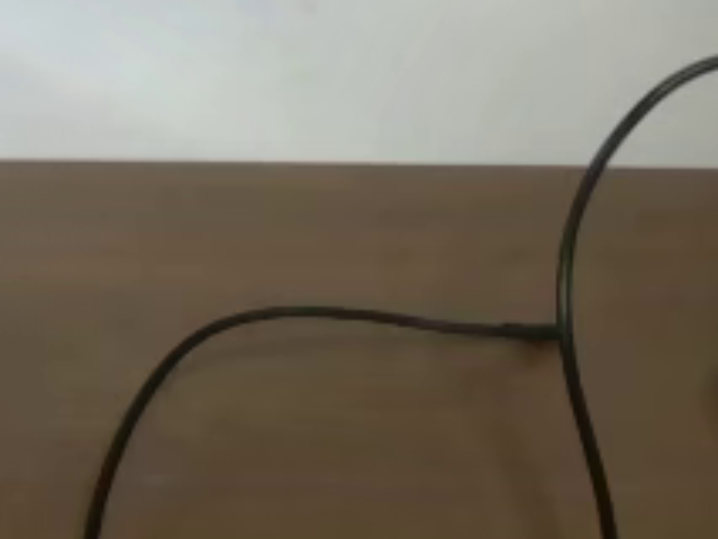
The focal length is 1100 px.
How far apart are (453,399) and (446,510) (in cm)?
6.7

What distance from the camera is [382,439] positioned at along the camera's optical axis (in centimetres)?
40.8

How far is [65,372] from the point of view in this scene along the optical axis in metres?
0.462

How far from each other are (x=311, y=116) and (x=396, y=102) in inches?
1.90

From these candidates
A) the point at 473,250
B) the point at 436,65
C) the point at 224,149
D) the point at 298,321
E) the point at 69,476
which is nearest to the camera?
the point at 69,476

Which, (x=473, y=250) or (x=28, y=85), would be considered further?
(x=28, y=85)

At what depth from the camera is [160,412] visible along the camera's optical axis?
0.433m

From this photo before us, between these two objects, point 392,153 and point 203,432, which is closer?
point 203,432

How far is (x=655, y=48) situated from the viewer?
0.585 meters

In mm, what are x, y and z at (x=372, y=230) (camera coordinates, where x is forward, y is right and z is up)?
(564, 9, 19)

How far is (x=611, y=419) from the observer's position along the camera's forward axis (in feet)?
1.342

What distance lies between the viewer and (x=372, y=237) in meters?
0.557

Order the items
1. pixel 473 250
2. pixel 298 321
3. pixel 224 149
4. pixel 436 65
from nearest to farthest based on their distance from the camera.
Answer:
pixel 298 321
pixel 473 250
pixel 436 65
pixel 224 149

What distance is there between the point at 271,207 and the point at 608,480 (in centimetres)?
27.4

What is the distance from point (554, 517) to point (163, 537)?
0.424 feet

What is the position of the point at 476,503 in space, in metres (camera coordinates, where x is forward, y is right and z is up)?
(0.373, 0.041, -0.081)

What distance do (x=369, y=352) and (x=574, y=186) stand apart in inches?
7.73

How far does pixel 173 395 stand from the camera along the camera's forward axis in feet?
1.450

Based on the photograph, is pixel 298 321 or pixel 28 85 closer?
pixel 298 321

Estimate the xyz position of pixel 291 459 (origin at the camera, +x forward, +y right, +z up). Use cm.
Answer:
(40.2, -2.3, -6.9)

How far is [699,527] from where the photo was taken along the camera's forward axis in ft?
1.161

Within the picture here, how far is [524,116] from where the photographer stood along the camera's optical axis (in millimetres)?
613

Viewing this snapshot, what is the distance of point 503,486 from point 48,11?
1.268ft
